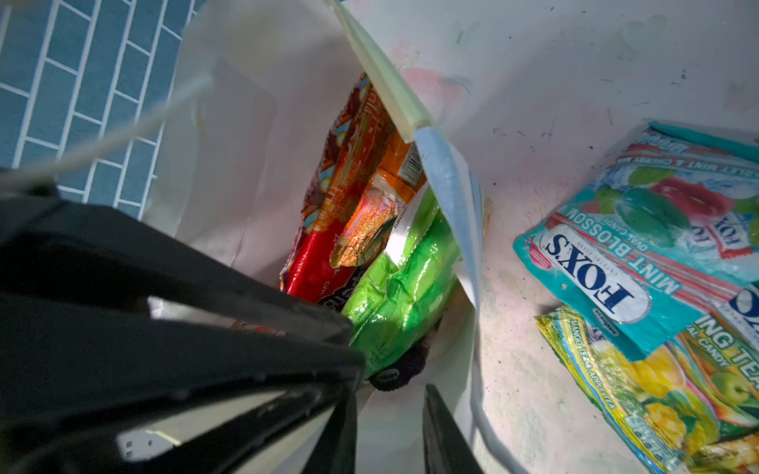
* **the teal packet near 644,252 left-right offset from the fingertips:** 0.203 m right.
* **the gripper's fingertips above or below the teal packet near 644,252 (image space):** Below.
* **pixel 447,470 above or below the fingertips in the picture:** Below.
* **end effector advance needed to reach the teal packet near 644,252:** 0.124 m.
